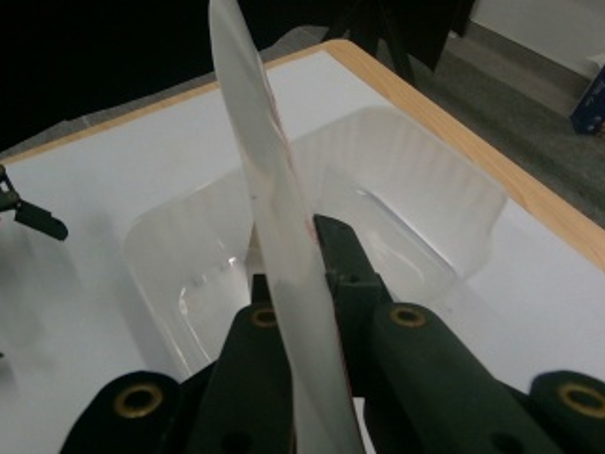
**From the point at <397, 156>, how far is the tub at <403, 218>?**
Roughly 5.7 centimetres.

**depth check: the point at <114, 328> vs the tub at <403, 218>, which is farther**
The tub at <403, 218>.

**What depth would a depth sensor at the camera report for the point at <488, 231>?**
Roughly 30.5 centimetres.

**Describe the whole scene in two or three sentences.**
A dark gripper with brass-coloured rings at its joints holds a thin, whitish item upright, seen nearly edge-on. Behind it, a clear plastic container sits on a white table with a wood-toned border. Part of another dark mechanical device shows at the left, and beyond the table are a grey floor and dark areas.

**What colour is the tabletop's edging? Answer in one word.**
Tan

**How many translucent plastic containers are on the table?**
Just one.

